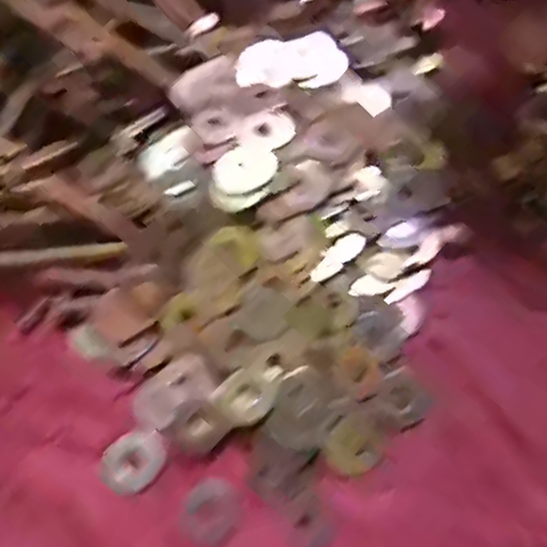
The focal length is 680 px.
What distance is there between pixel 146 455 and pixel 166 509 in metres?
0.025

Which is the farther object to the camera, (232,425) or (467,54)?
(467,54)

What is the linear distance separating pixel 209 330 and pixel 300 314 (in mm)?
44

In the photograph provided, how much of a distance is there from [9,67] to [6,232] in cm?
7.9

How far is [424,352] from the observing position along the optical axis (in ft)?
1.051

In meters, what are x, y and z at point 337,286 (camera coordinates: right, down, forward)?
(0.031, 0.006, 0.324)

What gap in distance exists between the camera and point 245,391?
1.015 feet

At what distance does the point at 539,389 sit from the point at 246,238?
154 mm

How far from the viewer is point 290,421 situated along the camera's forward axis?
12.06 inches

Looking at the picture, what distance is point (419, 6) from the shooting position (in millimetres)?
380

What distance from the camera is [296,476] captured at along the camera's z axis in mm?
299

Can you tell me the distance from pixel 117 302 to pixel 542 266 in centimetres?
21.1

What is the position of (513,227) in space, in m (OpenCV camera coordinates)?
(0.123, -0.024, 0.346)

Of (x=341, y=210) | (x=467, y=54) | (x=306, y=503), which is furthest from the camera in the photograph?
(x=467, y=54)

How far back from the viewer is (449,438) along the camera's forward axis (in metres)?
0.309

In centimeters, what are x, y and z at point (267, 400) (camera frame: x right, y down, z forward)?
(-0.3, 5.7, 30.8)

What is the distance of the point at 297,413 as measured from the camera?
0.308 metres

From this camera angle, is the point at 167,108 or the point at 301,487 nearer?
the point at 301,487

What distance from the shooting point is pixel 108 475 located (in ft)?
0.994

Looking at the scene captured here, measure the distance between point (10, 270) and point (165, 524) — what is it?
140 mm

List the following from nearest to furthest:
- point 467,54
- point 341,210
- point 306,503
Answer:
point 306,503 → point 341,210 → point 467,54

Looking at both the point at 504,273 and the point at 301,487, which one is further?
the point at 504,273

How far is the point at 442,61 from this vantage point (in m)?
0.382
